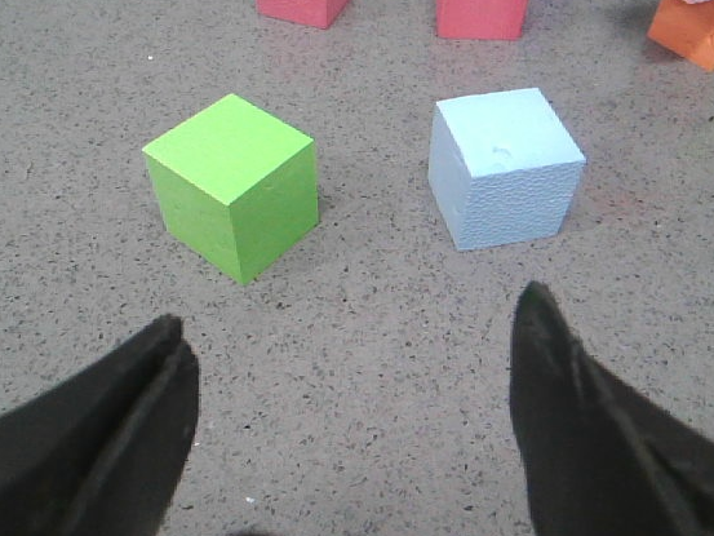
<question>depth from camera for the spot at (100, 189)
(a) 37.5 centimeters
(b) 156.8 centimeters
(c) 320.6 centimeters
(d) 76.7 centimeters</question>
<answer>(a) 37.5 centimeters</answer>
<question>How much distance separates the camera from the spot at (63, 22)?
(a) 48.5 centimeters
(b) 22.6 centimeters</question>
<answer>(a) 48.5 centimeters</answer>
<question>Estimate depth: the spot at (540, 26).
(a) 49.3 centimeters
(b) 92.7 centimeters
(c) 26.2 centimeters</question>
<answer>(a) 49.3 centimeters</answer>
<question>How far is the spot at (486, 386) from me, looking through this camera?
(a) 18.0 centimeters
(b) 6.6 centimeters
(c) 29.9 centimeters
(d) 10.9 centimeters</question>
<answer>(c) 29.9 centimeters</answer>
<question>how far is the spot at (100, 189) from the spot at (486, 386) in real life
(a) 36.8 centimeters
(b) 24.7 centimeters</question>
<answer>(b) 24.7 centimeters</answer>
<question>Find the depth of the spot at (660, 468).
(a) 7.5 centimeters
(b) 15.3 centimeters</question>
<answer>(a) 7.5 centimeters</answer>
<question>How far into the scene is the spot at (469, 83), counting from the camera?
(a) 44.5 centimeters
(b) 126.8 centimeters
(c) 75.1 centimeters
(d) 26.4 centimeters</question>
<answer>(a) 44.5 centimeters</answer>
